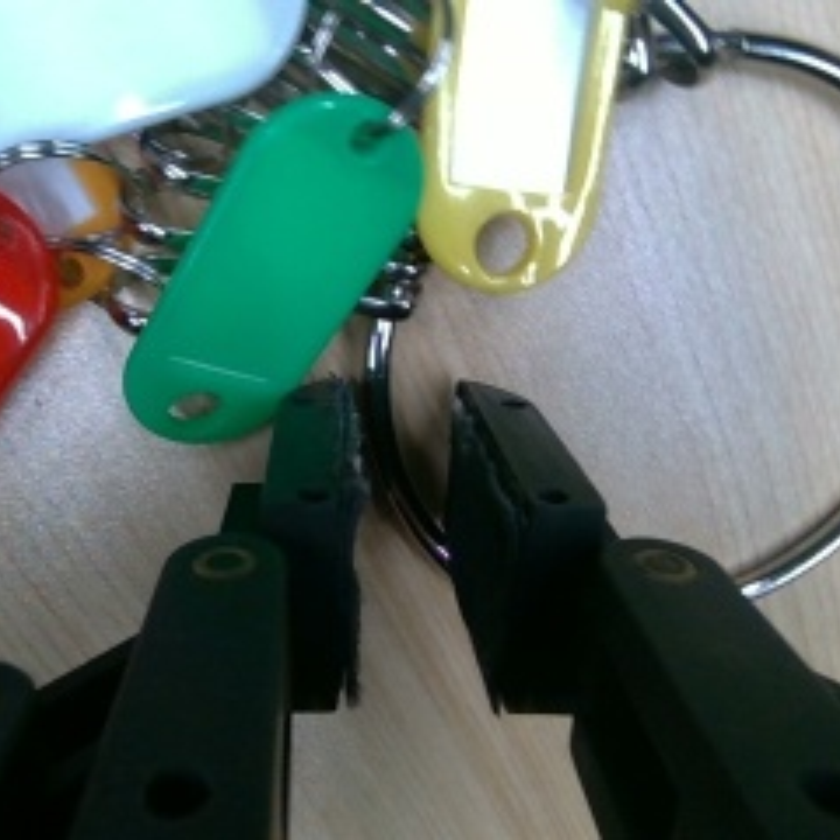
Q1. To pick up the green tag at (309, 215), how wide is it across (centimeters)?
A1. 2.0 cm

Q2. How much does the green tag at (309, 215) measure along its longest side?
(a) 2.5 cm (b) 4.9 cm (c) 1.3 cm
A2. b

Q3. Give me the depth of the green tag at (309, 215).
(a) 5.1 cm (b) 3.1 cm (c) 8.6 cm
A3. c

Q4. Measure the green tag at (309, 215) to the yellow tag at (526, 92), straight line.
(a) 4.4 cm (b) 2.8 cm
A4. b

